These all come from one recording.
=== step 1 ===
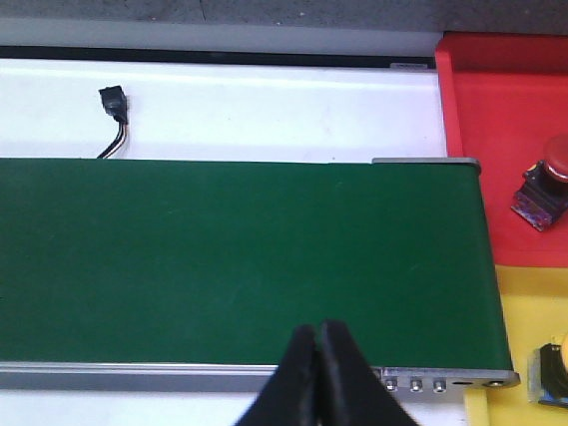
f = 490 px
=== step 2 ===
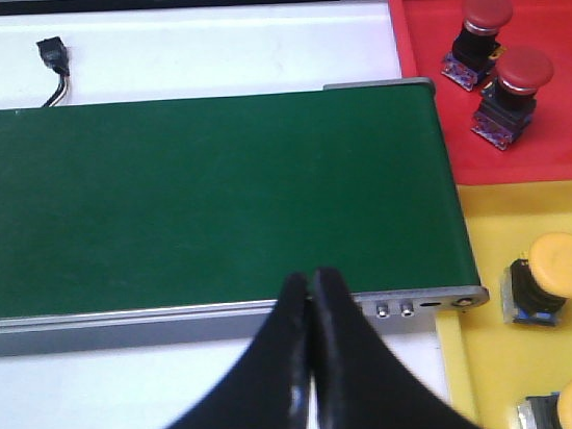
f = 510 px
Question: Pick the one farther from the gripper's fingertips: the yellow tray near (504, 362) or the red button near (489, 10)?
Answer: red button

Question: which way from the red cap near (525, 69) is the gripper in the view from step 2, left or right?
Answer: left

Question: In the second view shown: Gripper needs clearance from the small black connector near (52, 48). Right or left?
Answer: right

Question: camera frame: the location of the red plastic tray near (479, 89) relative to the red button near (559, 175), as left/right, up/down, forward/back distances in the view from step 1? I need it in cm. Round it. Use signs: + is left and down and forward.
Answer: [+1, -10, +14]

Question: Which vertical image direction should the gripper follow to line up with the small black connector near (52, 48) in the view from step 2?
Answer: up

